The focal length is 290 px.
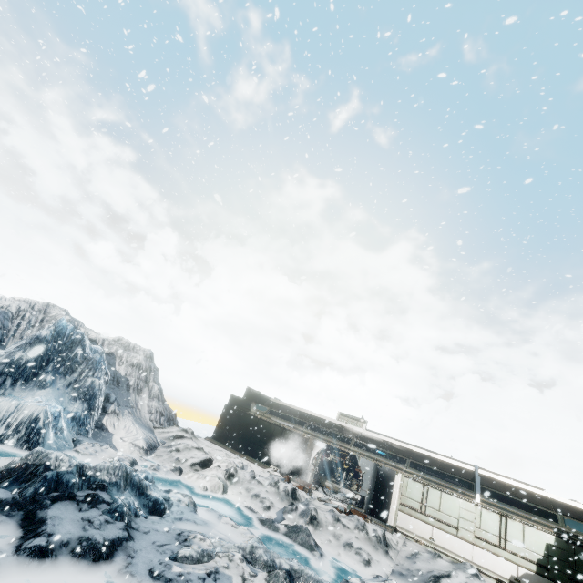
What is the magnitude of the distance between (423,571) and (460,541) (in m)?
4.10

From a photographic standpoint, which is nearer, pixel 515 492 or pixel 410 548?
pixel 410 548

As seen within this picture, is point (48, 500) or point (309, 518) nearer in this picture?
point (48, 500)

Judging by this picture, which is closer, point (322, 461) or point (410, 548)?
point (410, 548)

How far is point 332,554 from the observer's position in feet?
40.9

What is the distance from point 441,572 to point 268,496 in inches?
321

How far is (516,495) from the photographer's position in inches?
651

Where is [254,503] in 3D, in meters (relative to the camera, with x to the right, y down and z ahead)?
(-1.85, 10.59, 14.58)

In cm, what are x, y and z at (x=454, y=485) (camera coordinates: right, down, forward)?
(926, 1107, 1659)

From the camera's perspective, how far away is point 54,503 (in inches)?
302

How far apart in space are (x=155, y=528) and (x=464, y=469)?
18.2 metres

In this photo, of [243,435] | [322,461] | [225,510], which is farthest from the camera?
[322,461]

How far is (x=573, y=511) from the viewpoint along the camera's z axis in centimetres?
1555

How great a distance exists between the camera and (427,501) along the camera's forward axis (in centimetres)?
1623

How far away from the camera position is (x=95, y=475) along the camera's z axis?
908 cm

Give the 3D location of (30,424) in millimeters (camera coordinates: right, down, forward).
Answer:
(-10436, 5336, 11656)

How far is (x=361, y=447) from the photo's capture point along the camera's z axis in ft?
82.1

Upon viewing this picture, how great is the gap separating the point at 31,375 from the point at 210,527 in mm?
12488

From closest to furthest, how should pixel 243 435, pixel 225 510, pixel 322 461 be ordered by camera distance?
pixel 225 510 → pixel 243 435 → pixel 322 461

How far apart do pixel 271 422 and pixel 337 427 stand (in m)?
5.07

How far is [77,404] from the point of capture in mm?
15867

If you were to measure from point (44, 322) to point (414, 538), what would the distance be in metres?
26.7

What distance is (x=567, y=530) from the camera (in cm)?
1406
